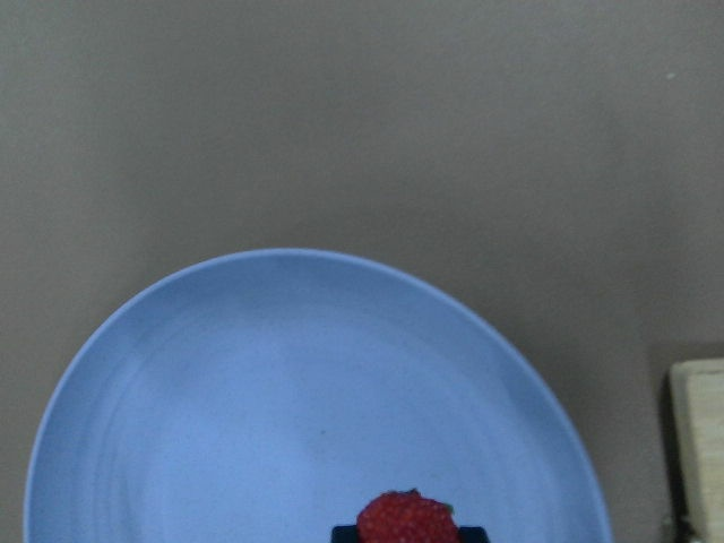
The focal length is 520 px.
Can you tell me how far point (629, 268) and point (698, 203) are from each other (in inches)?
1.35

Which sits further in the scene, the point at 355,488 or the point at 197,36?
the point at 197,36

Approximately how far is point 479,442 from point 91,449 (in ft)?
0.541

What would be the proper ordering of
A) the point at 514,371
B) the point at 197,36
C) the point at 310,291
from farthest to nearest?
the point at 197,36 > the point at 310,291 > the point at 514,371

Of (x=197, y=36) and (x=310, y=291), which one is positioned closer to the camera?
(x=310, y=291)

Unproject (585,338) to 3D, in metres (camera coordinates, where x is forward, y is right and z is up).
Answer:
(0.201, 0.085, -0.027)

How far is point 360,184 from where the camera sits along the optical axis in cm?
22.1

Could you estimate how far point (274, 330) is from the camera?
222 mm

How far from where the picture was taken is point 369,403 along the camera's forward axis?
0.215 meters

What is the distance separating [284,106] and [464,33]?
3.21 inches

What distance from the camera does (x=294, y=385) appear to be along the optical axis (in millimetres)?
221

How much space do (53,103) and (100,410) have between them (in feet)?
0.489

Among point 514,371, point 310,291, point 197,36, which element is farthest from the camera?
point 197,36

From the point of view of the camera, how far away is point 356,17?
0.224 meters

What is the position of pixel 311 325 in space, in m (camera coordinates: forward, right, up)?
(0.218, -0.022, -0.023)

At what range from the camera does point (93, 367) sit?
220mm

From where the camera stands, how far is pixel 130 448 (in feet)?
0.753

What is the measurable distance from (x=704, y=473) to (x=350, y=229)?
156 mm

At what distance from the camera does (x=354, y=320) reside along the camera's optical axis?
0.702ft

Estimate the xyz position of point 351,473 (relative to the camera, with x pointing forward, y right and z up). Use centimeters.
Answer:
(21.6, -0.5, -8.4)

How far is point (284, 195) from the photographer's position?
228 mm

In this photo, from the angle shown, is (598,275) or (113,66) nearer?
(598,275)

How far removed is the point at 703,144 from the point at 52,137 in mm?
284
